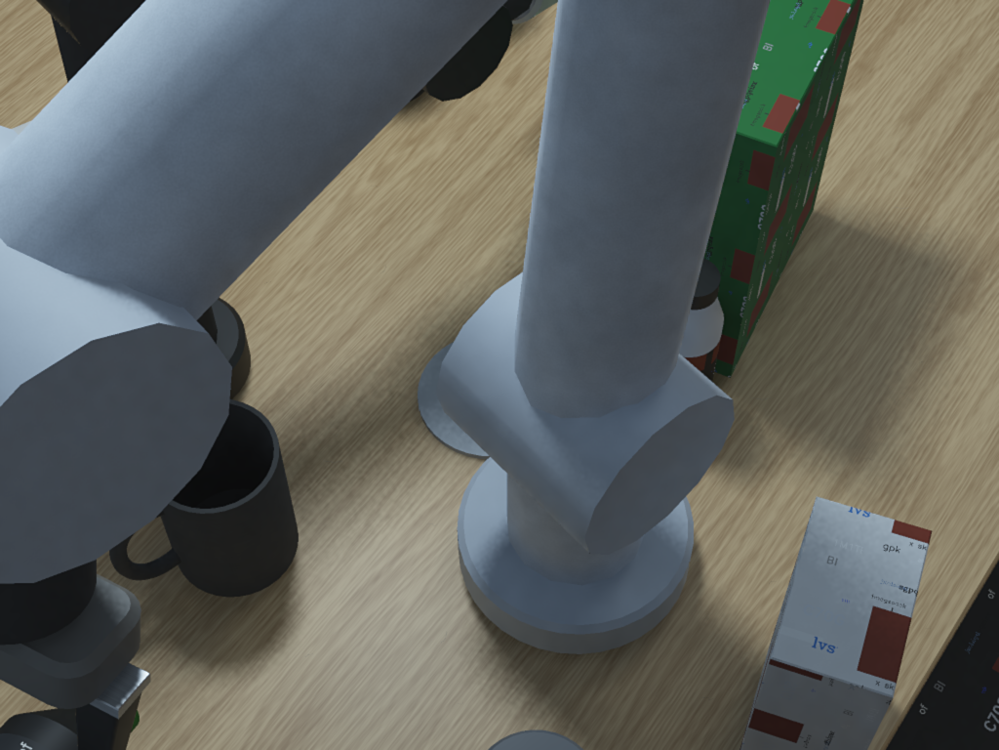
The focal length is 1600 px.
Input: Which is nearest the camera out of the mug at (234, 532) and the box at (839, 633)? Answer in JSON.
Output: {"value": "box"}
Input: farther from camera: point (74, 307) or point (286, 241)? Answer in JSON.
Output: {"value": "point (286, 241)"}
Input: Of point (109, 572) and point (396, 10), which is a longer way from the camera? Answer in JSON.
Output: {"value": "point (109, 572)"}
